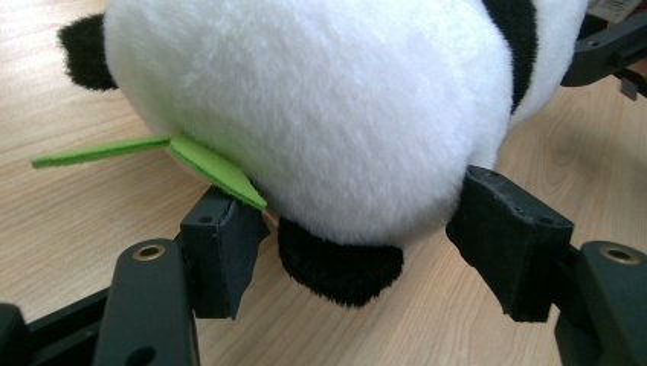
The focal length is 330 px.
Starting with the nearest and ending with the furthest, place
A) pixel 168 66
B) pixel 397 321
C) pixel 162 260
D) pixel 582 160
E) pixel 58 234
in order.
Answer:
1. pixel 162 260
2. pixel 168 66
3. pixel 58 234
4. pixel 397 321
5. pixel 582 160

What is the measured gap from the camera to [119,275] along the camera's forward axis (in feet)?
0.20

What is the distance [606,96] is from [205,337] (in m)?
0.49

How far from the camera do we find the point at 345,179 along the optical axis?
0.296 ft

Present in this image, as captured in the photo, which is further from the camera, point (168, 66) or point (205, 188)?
point (205, 188)

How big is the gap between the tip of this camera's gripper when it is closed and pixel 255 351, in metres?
0.07

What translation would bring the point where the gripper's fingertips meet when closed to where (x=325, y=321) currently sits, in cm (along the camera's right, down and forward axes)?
(-0.9, 5.3, 2.9)

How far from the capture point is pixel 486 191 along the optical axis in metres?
0.08

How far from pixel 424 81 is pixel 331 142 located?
3.0 cm

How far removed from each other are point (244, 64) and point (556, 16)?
10.8 centimetres

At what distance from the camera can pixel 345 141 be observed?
0.09m

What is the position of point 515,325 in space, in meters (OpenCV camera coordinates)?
(0.101, 0.075, 0.172)

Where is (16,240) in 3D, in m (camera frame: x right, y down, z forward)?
(-0.114, 0.022, 0.122)

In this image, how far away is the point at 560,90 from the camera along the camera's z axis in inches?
13.81

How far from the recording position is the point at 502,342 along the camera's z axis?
16.4 centimetres

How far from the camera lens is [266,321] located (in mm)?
134

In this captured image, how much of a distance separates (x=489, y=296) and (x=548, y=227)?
0.13 m

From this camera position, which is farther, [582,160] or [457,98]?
[582,160]

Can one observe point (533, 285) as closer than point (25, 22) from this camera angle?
Yes

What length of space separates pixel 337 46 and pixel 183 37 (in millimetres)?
41

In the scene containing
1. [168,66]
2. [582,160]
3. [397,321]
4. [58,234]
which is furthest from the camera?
[582,160]

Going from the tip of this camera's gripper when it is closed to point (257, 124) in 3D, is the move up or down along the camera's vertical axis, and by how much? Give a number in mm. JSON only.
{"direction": "up", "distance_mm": 22}

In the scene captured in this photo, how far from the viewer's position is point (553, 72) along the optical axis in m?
0.13

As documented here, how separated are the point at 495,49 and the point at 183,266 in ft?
0.35

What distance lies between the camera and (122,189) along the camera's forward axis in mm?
145

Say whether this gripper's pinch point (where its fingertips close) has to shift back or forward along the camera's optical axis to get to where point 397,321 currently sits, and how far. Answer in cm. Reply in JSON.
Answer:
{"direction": "forward", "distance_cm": 4.0}

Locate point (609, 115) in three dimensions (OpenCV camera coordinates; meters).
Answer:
(0.314, -0.073, 0.357)
